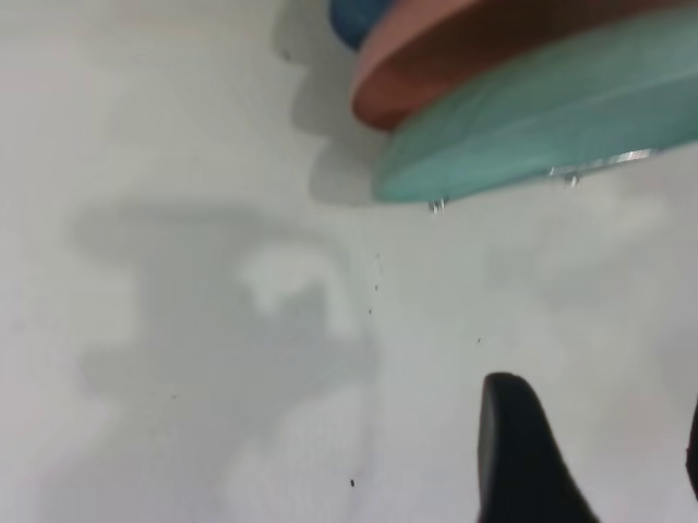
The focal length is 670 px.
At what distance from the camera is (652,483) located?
12.91 inches

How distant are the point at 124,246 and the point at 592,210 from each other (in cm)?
22.3

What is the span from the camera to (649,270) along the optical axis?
0.34 metres

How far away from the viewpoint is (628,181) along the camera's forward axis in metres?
0.34

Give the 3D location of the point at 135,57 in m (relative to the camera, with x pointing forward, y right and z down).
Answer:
(0.300, -0.098, -0.095)

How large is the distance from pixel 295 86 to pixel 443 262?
10.8 cm

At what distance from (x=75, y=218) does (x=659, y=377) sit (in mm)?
285

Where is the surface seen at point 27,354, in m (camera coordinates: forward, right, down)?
(0.291, -0.142, 0.037)

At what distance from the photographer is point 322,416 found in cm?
30.9

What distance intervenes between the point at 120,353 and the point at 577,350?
0.21 meters

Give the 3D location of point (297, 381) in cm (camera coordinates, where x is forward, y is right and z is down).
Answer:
(30.8, -2.7, 5.2)

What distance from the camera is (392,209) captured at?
1.038 feet

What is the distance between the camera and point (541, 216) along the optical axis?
0.33 m

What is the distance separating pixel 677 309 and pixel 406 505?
16.5 cm

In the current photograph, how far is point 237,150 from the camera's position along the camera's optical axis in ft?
1.00

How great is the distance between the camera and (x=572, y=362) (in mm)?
327

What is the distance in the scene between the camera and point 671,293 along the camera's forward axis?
33.6cm

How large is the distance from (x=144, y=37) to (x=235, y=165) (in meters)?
0.07
